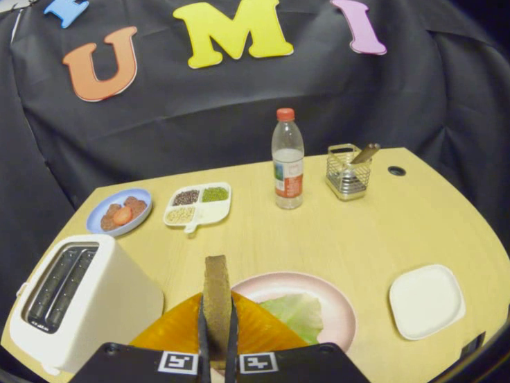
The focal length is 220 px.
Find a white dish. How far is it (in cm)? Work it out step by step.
Location: (209, 211)
Endpoints: (162, 214), (230, 203)
Size in pixels = sqrt((230 - 162)^2 + (214 - 203)^2) = 69 px
Real size: about 16.3 cm
Depth = focal length * real size / size in pixels = 220 * 16.3 / 69 = 52.0 cm
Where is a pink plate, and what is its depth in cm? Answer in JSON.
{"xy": [271, 286], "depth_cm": 30.7}
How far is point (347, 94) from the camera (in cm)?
64.8
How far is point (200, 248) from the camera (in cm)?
42.4
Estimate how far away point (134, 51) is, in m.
0.567
